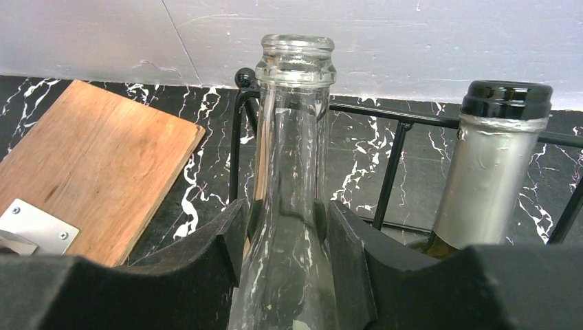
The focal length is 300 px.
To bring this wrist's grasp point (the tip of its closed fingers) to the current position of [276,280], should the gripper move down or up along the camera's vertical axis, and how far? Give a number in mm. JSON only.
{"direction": "down", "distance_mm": 28}

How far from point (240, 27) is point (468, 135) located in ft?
0.914

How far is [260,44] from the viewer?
342mm

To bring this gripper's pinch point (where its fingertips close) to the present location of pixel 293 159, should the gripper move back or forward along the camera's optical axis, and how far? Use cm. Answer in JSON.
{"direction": "back", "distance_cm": 2.6}

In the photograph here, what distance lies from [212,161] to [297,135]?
263mm

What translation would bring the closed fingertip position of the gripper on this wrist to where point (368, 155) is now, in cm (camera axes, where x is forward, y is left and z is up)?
(20.2, -9.2, 3.4)

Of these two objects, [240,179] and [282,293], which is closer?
[282,293]

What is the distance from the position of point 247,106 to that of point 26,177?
36.5 cm

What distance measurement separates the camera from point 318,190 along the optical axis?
13.0 cm

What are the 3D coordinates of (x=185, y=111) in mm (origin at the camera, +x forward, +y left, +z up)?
(400, 143, 76)

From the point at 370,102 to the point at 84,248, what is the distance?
373 millimetres

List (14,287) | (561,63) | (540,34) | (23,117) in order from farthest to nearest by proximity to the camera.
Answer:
(23,117), (561,63), (540,34), (14,287)

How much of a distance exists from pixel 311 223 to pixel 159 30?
1.067 feet

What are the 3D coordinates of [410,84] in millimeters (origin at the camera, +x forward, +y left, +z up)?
(360, -144, 102)

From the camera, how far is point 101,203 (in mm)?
340

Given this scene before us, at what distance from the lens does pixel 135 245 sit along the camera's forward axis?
329mm

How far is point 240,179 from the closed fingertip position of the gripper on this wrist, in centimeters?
21.2

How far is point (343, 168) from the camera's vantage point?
346 mm

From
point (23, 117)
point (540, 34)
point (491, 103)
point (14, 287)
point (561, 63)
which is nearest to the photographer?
point (14, 287)

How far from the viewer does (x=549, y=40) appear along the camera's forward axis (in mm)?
287

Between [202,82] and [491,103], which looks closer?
[491,103]

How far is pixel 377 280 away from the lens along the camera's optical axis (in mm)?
66

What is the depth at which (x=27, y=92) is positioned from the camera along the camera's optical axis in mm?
439

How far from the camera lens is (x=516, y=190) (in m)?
0.117

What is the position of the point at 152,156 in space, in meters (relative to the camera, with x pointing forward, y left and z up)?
(0.361, 0.169, 0.014)

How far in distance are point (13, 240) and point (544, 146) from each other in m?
0.579

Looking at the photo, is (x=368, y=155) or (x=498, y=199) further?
(x=368, y=155)
